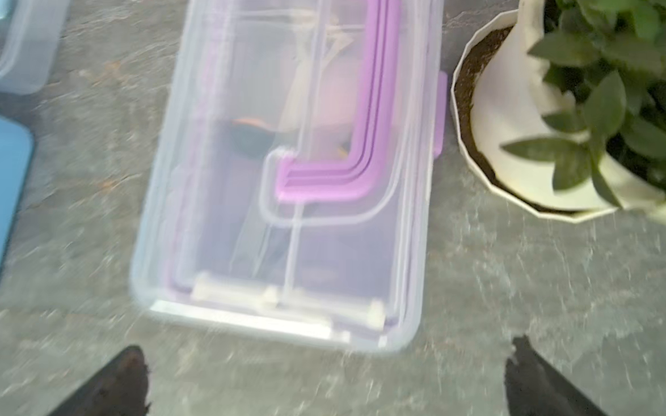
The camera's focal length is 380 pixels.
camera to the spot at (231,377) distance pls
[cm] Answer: 30.1 centimeters
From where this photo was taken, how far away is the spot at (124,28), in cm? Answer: 32.8 centimeters
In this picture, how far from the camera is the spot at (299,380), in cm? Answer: 30.1 centimeters
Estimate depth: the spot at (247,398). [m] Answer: 0.300 meters
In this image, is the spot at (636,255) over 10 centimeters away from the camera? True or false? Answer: true
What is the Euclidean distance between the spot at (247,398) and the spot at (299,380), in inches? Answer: 1.6 inches
